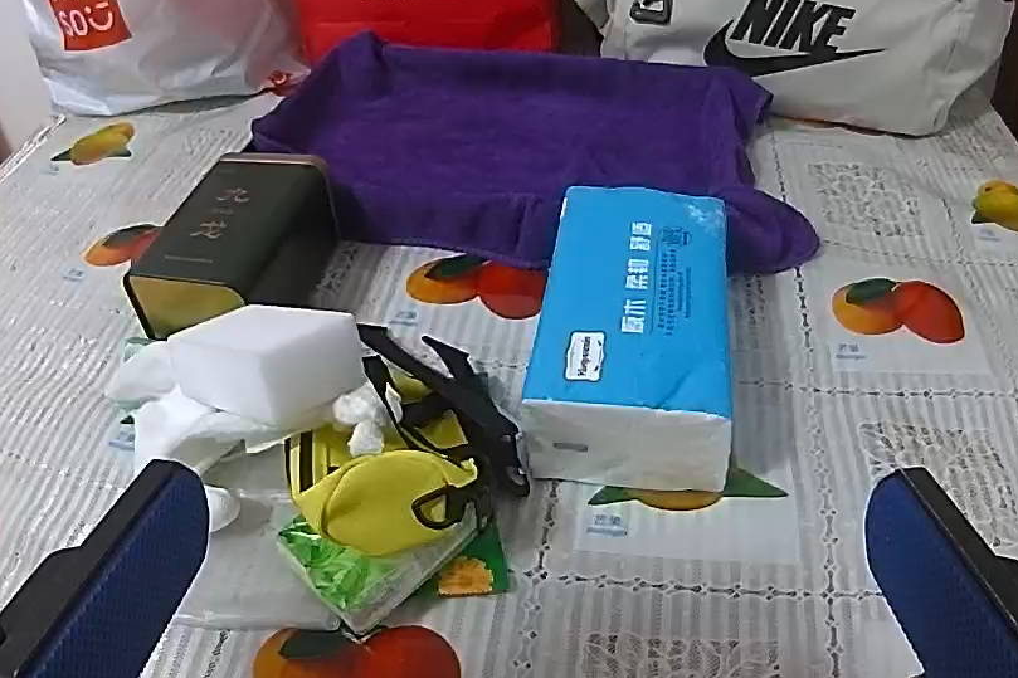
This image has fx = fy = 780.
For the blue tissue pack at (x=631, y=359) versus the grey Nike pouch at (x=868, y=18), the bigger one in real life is the grey Nike pouch.
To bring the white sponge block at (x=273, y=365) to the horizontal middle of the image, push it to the right.
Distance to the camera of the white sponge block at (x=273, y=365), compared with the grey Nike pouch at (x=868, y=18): closer.
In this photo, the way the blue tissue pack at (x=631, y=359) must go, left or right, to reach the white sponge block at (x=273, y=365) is left.
